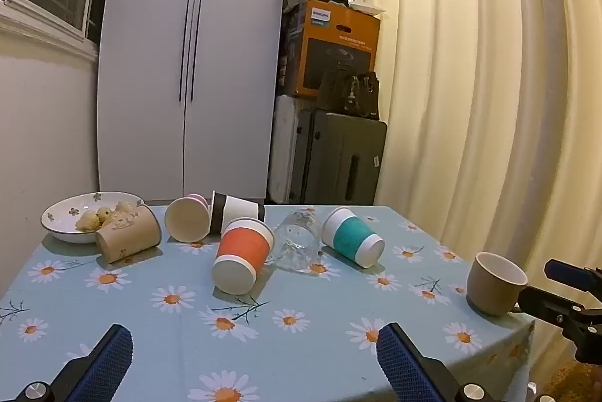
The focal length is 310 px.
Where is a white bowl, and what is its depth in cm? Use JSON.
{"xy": [61, 218], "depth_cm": 51.0}
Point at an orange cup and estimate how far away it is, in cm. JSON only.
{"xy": [248, 240], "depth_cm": 39.4}
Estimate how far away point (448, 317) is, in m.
0.362
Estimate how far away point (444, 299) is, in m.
0.400
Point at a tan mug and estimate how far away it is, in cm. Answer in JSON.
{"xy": [496, 281], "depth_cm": 33.3}
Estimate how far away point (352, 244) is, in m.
0.464
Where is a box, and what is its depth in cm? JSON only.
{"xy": [325, 36], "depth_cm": 125.8}
